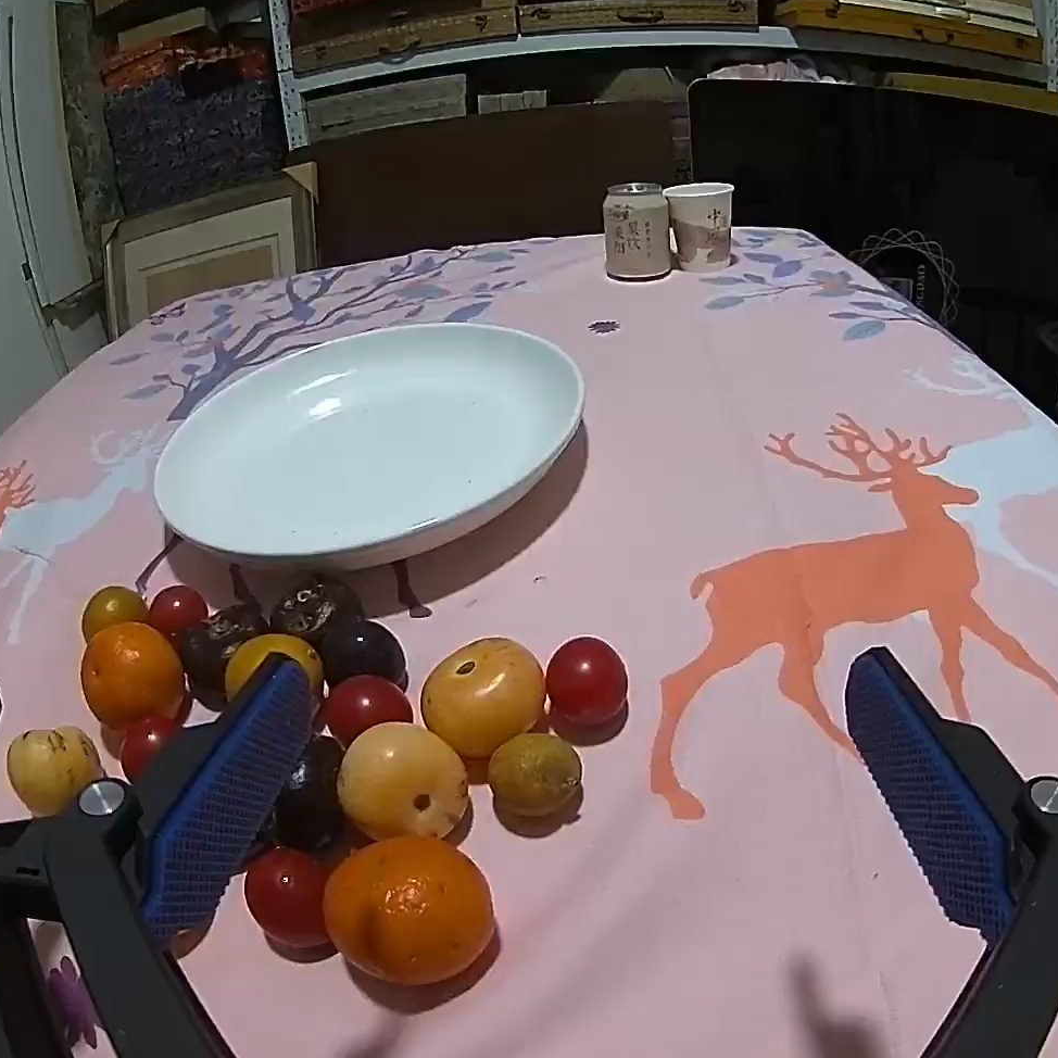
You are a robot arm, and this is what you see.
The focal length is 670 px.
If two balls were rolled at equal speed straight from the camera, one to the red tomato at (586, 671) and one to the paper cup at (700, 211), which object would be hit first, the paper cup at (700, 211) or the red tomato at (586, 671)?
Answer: The red tomato.
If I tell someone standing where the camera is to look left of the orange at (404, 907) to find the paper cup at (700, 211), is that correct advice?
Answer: No.
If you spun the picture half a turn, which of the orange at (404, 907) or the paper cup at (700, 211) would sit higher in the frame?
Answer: The orange.
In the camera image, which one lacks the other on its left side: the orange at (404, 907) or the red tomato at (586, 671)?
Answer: The orange.
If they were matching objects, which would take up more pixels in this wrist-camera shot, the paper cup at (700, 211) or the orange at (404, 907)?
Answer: The orange.
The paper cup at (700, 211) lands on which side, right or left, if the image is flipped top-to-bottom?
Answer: Right.
